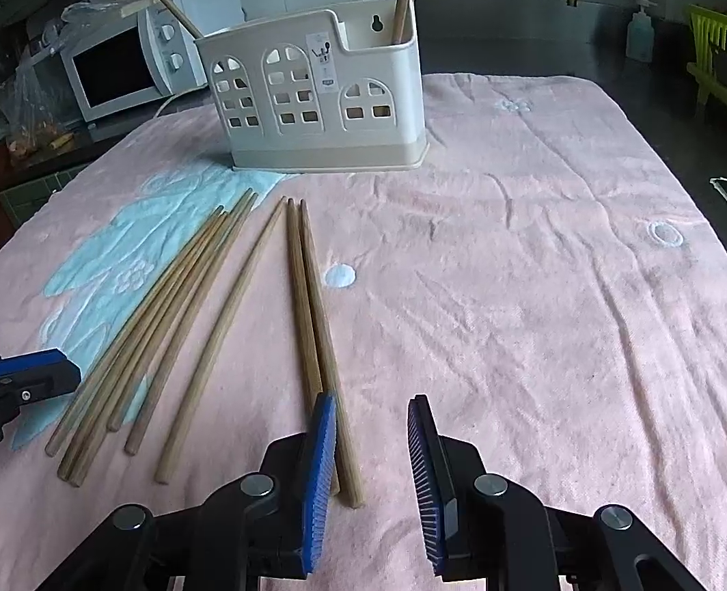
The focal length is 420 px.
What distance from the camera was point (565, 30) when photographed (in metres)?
0.85

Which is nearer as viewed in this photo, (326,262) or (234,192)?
(326,262)

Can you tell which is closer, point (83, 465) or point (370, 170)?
point (83, 465)

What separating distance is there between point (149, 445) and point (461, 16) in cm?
114.0

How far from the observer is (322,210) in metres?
0.31

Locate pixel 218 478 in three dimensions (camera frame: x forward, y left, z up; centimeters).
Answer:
(17.0, 6.5, -8.2)

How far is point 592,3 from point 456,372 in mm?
1139

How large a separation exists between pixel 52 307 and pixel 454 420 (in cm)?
33.2

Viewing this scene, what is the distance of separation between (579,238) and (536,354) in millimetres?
103

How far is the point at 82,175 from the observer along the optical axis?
0.54 metres

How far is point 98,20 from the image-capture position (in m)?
0.74

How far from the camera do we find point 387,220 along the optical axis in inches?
11.46

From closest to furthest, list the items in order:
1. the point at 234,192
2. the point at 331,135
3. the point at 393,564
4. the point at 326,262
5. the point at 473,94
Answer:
the point at 393,564
the point at 326,262
the point at 331,135
the point at 234,192
the point at 473,94

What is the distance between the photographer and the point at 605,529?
6.0 centimetres

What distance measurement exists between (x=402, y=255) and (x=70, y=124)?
1301 mm

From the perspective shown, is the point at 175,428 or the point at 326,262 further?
the point at 326,262

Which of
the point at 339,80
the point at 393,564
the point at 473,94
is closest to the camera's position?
the point at 393,564

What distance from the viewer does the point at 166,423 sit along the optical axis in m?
0.20

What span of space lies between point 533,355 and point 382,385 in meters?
0.07

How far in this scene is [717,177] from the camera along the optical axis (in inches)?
12.74

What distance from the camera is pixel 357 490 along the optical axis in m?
0.15

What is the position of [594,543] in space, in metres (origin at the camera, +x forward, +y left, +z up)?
(0.060, -0.043, -0.046)

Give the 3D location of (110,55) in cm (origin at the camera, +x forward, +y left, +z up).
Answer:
(78.5, 63.3, 60.1)
